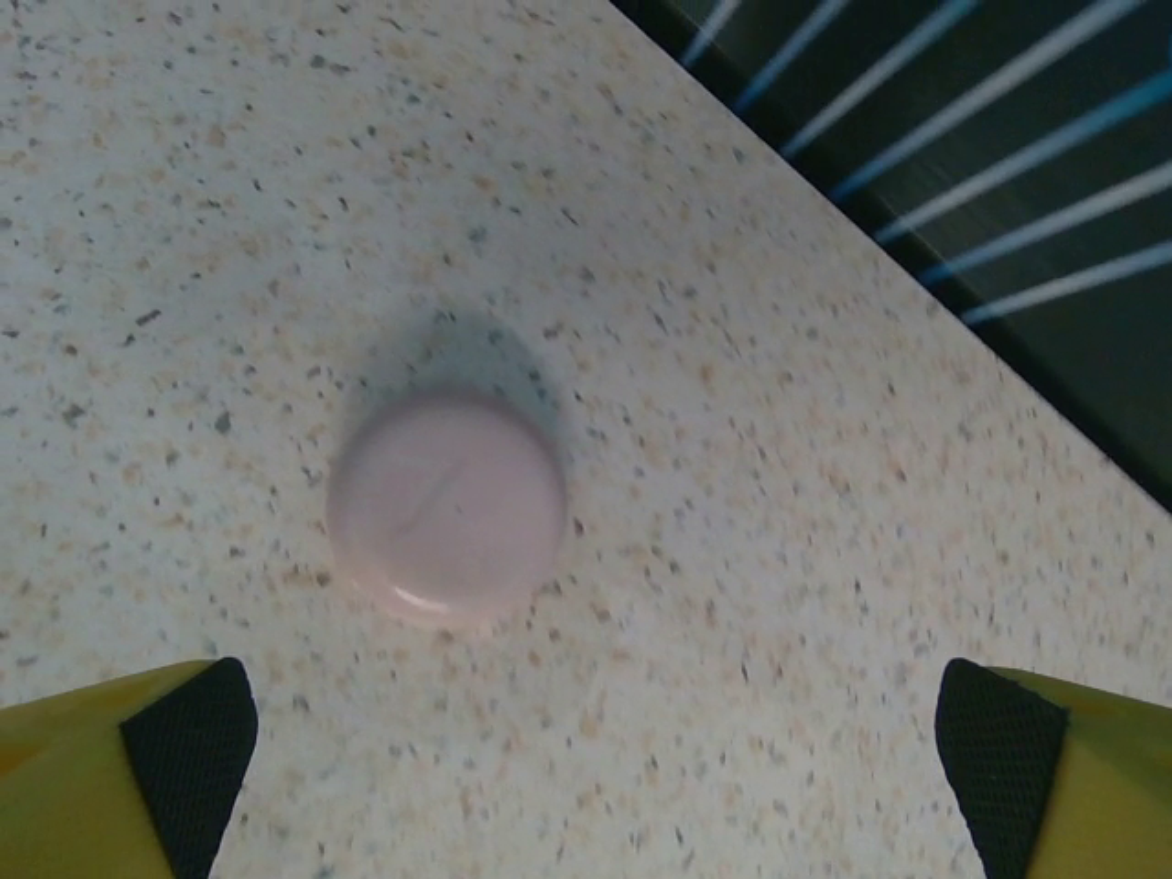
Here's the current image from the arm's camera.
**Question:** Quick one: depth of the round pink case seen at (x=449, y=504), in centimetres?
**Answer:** 15.9cm.

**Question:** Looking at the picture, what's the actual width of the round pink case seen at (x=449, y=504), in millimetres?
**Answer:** 52mm.

